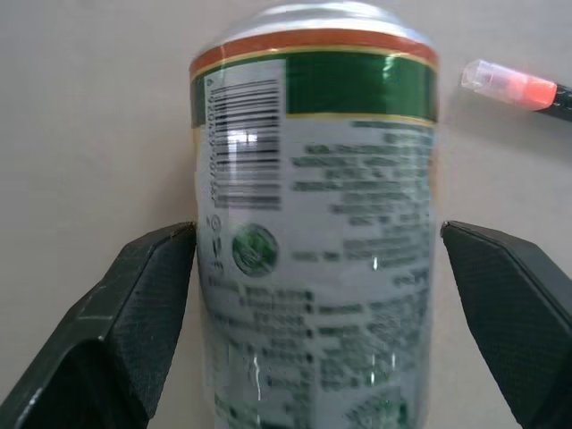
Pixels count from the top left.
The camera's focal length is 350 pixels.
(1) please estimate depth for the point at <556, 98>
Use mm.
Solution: About 124 millimetres.
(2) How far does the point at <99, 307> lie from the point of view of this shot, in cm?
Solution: It's about 6.1 centimetres away.
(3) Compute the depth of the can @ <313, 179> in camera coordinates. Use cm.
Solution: 6.8 centimetres.
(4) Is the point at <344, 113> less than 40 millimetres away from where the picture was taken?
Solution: no
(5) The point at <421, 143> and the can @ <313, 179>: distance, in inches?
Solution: Somewhere around 1.0 inches.
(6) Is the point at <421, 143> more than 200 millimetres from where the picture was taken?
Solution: no
